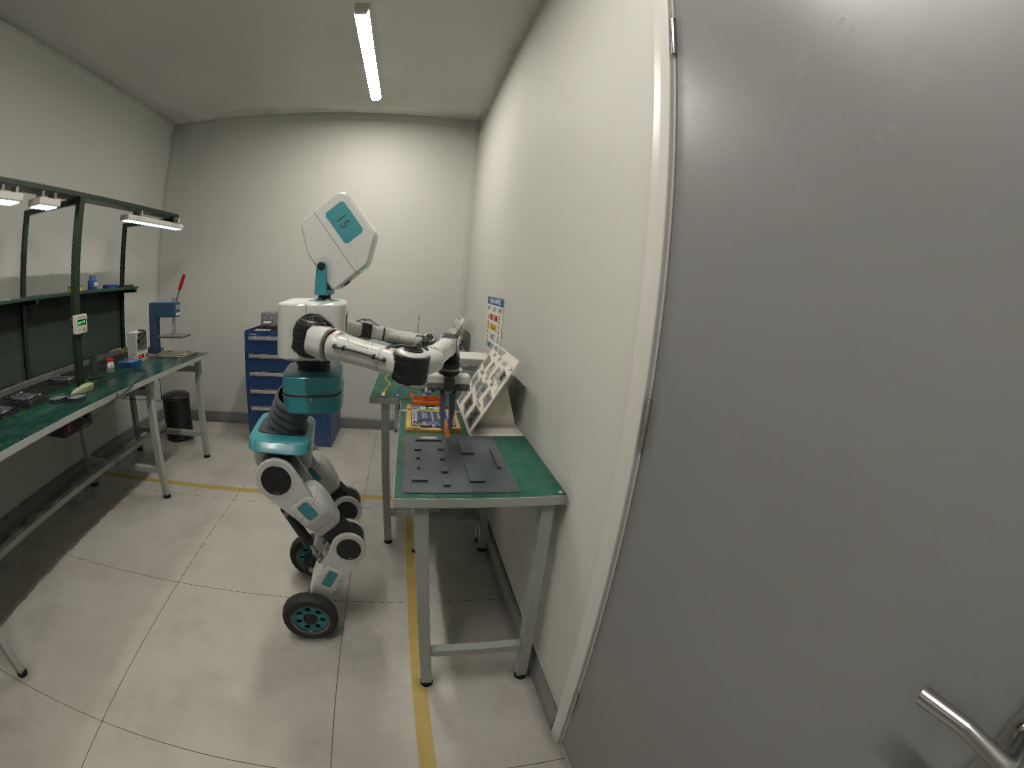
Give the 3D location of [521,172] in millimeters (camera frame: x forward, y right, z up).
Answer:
(1691, 41, 914)

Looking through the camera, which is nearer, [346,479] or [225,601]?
[225,601]

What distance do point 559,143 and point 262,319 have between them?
268.3 centimetres

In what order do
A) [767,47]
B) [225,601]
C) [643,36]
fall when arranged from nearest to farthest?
[767,47] → [643,36] → [225,601]

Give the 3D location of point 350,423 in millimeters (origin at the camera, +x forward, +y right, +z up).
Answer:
(3474, -1385, -339)

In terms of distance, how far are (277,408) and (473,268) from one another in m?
2.08

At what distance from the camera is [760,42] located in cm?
38.5

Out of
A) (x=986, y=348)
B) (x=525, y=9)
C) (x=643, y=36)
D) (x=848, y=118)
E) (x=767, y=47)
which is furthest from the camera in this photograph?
(x=525, y=9)

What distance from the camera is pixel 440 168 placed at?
3.16m

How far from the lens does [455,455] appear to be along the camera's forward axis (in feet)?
4.08

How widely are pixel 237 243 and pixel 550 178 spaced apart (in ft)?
9.63

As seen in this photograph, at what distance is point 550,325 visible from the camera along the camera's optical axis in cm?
127.4

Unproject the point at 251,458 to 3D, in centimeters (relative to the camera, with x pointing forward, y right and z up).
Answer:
(263.3, -186.3, -53.3)

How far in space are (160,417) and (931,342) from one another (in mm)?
4492

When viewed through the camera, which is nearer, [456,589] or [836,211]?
[836,211]

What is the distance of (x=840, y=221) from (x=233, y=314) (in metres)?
3.84

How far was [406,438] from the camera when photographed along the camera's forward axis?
1.34 metres

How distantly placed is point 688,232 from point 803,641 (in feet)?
1.96

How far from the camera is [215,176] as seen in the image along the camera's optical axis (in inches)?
106.61

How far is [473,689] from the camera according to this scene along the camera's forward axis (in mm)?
1169

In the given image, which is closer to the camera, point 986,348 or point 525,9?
point 986,348

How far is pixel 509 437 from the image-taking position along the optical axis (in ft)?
4.78

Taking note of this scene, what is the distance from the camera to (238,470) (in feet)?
7.96
